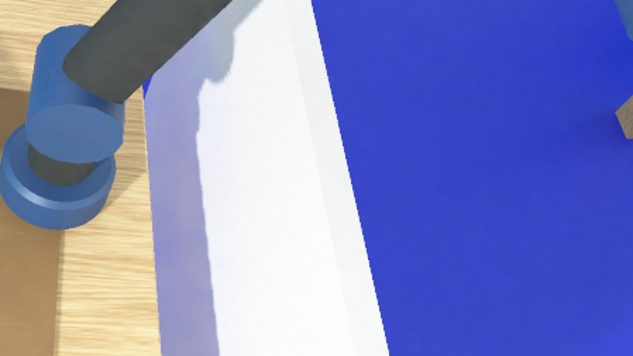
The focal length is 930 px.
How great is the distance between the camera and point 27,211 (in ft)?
2.089

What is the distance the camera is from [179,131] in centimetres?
85.7

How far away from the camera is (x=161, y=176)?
909 millimetres

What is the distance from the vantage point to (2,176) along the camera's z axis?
63.9 cm

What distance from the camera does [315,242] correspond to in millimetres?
548

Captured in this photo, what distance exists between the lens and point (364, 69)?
196.3 cm
